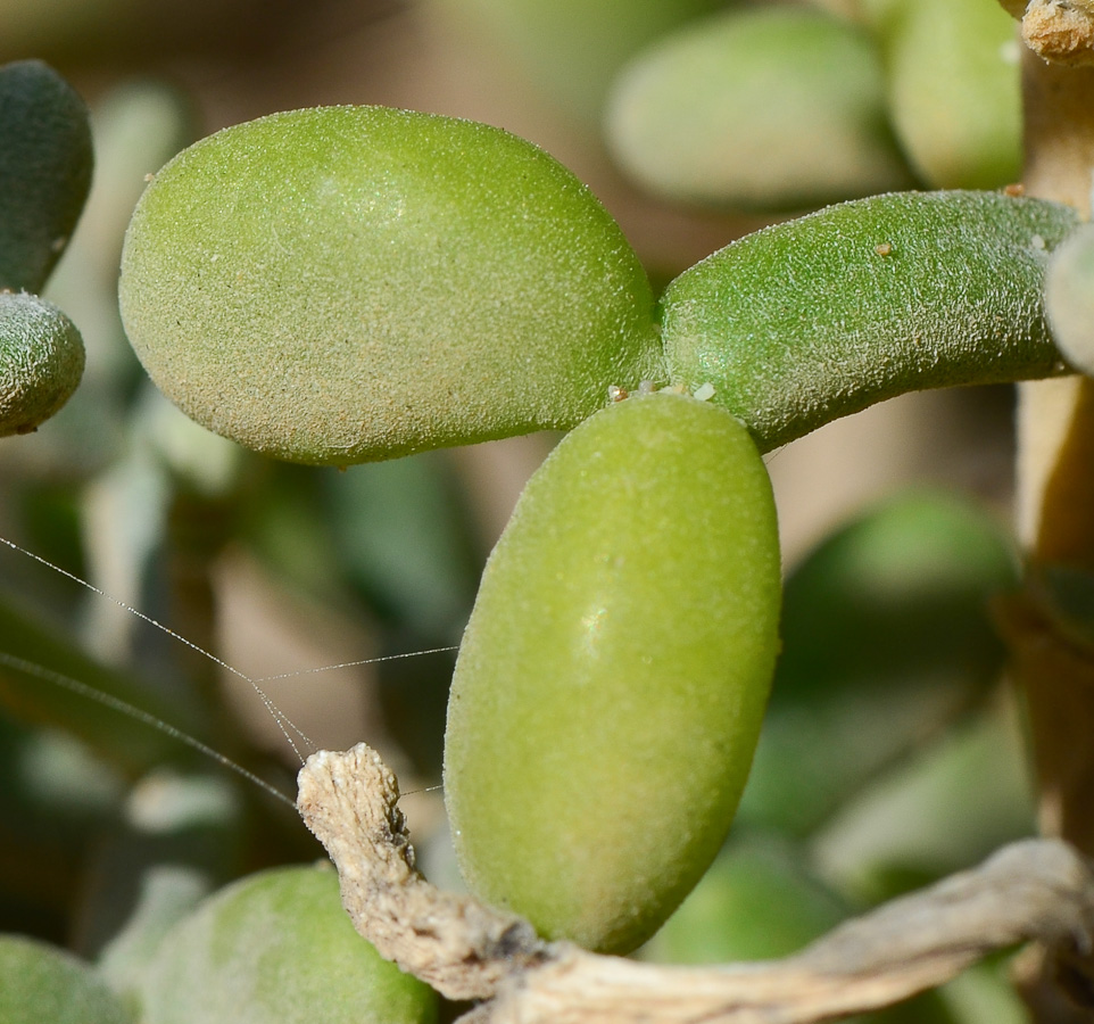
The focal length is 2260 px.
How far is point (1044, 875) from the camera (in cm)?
4.2
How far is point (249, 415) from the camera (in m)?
0.045
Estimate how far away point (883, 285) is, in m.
0.045
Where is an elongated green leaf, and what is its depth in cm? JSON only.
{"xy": [867, 307], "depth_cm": 4.5}
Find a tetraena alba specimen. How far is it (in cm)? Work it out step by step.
Pixel: (618, 671)
Opposite edges: (554, 935), (681, 398)
Span in the image = √((681 − 554)² + (935 − 398)²) = 552 px
Real span ≈ 1.0 cm
Depth = focal length × real span ÷ span in the image = 2260 × 1.0 ÷ 552 = 4.1 cm
